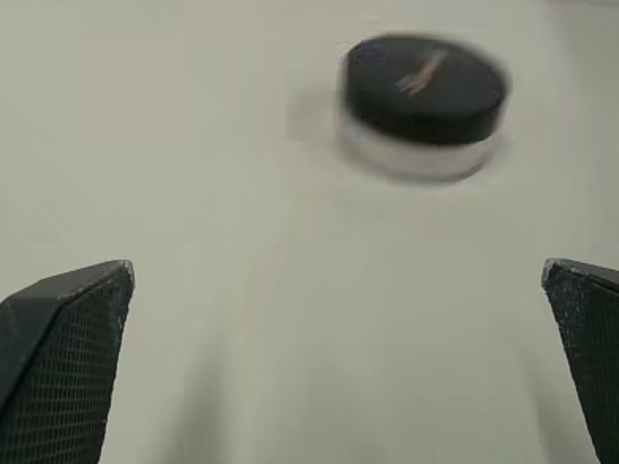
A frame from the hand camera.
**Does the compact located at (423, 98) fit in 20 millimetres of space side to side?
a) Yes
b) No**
b

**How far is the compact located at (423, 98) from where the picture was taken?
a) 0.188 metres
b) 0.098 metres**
a

